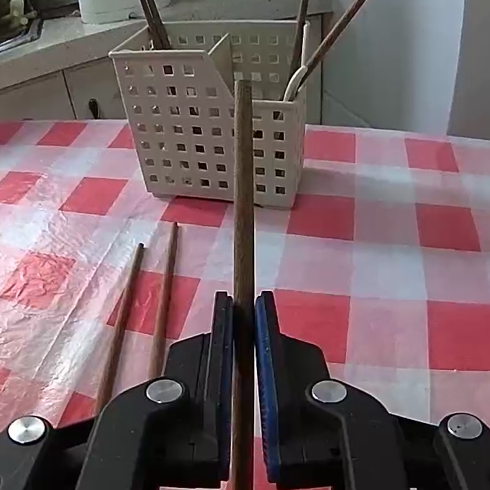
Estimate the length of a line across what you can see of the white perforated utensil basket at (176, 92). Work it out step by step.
True size ≈ 15.9 cm
Opposite edges: (207, 22), (207, 198)
Apparent size = 198 - 22 = 176 px
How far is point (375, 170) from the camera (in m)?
0.42
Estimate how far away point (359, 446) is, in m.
0.06
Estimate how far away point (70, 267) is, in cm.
34.6
